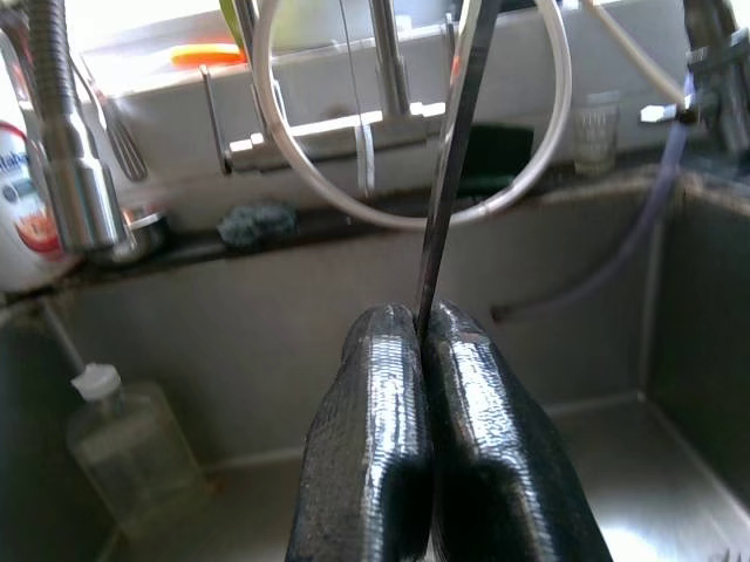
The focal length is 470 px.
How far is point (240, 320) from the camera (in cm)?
41.1
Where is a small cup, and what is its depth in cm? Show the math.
Pixel: (598, 120)
Edges: (597, 94), (597, 175)
Apparent size = 175 - 94 = 81 px
Real size ~ 6.9 cm
Depth = focal length * real size / apparent size = 470 * 6.9 / 81 = 40.0 cm
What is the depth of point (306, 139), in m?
0.359
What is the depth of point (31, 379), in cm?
36.5
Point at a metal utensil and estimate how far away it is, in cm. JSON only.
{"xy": [125, 151], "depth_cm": 40.0}
